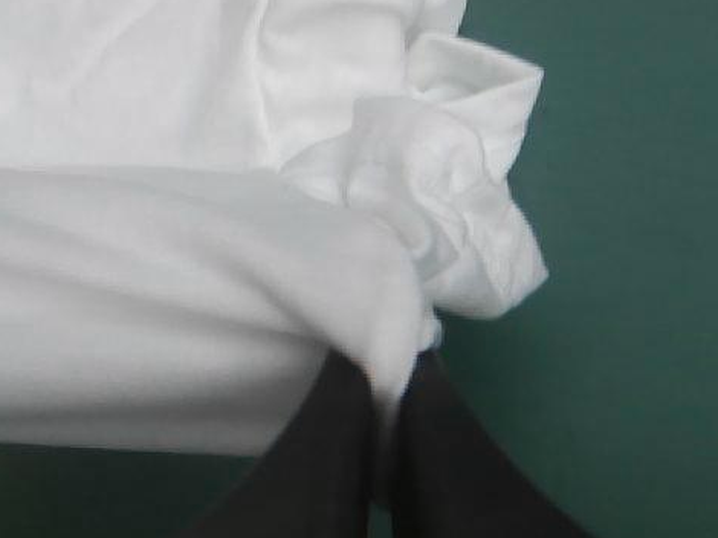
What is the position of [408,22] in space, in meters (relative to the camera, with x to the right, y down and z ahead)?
(0.016, -0.081, 0.242)

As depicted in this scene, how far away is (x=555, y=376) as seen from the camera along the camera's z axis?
0.258 m

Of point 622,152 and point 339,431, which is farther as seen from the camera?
point 622,152

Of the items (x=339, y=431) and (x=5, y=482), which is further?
(x=5, y=482)

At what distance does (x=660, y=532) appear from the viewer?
0.256 metres

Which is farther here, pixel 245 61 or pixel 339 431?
pixel 245 61

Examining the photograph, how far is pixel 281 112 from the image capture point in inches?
9.39

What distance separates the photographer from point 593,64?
25.4 cm

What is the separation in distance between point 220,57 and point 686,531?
8.57 inches

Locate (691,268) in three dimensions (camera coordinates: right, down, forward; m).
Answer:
(0.111, 0.000, 0.253)

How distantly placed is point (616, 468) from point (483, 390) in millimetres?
50

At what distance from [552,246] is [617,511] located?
89 mm

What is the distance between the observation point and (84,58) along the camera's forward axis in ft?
0.823

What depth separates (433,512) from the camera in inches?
3.06

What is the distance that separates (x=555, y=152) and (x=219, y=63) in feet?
0.384

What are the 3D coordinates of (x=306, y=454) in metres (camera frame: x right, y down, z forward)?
(-0.006, 0.021, 0.087)

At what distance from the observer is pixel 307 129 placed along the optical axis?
237mm

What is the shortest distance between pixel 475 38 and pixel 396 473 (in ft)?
0.618

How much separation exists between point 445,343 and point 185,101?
0.118 metres

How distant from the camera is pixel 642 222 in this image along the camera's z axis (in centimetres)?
25.4

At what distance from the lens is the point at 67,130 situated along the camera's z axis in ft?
0.808
